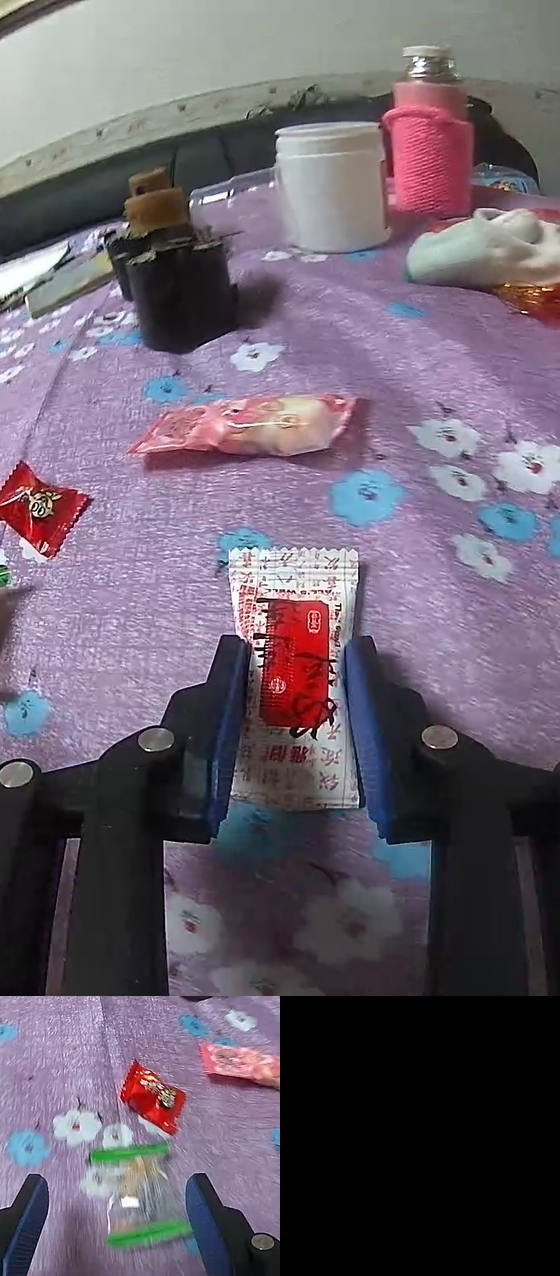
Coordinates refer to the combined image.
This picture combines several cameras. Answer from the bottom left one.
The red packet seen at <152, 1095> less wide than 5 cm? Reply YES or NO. YES
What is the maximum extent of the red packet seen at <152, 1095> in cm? 4.0 cm end to end.
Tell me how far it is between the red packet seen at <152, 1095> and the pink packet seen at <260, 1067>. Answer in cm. Somewhere around 8.6 cm.
